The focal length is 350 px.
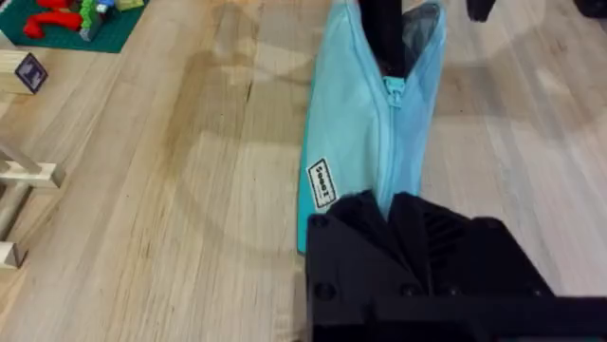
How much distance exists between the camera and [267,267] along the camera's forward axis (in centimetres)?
25.4

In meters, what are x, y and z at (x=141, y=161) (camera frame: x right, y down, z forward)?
(-0.139, -0.012, 0.301)

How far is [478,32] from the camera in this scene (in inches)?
15.50

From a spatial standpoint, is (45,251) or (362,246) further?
(45,251)

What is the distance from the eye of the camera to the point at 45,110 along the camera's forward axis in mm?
330

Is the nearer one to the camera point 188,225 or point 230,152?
point 188,225

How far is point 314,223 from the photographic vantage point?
139 millimetres

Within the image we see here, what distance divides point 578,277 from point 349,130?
7.83 inches

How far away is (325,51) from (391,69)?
0.179 ft

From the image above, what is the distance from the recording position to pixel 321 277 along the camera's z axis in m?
0.11

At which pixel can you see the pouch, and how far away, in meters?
[365, 123], 0.221 meters

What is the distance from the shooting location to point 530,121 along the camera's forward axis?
1.070ft

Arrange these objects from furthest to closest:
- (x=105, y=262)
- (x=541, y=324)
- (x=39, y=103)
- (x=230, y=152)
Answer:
(x=39, y=103) → (x=230, y=152) → (x=105, y=262) → (x=541, y=324)

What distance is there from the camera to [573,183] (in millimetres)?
291

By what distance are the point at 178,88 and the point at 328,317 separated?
31.0 cm

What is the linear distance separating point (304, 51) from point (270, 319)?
27.2 centimetres

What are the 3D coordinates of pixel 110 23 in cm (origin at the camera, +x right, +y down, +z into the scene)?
(-21.8, -17.3, 39.5)

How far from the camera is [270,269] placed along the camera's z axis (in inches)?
9.95
